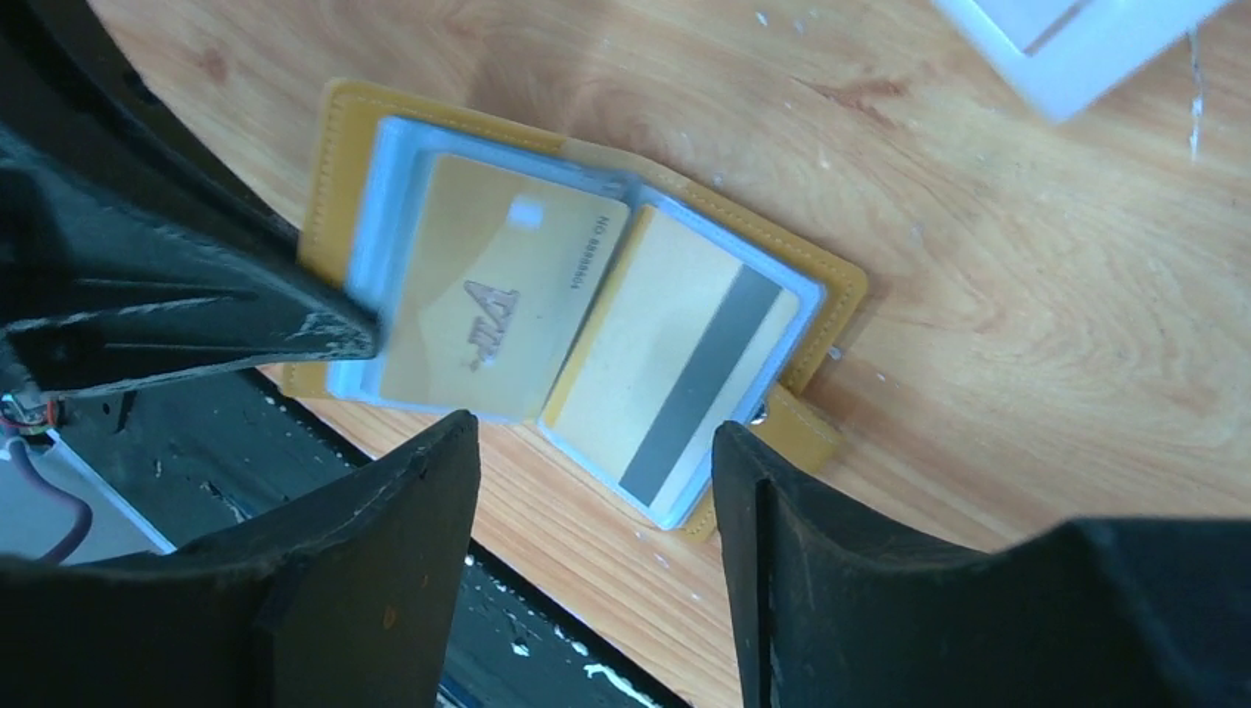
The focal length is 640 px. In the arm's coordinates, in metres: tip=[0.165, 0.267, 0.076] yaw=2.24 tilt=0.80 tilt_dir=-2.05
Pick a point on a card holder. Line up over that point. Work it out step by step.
Card holder: pixel (366, 111)
Spot straight below the gripper: (664, 385)
Offset right in the image ≈ -0.051 m
Offset up in the image ≈ 0.073 m
Image right, in the arm's axes = (cos(yaw), sin(yaw)) = (cos(2.24), sin(2.24)) = (-0.620, 0.784)
Image up, in the arm's axes = (-sin(yaw), cos(yaw)) = (-0.784, -0.620)
Move = offset right × image right + offset up × image up = -0.051 × (-0.620, 0.784) + 0.073 × (-0.784, -0.620) = (-0.026, -0.085) m
Goal = tip + move = (0.165, 0.267) + (-0.026, -0.085) = (0.139, 0.182) m
Distance to move = √((-0.026)² + (-0.085)²) = 0.089 m
Lined up to begin with (within 0.02 m)? 0.089 ≥ 0.02, so no
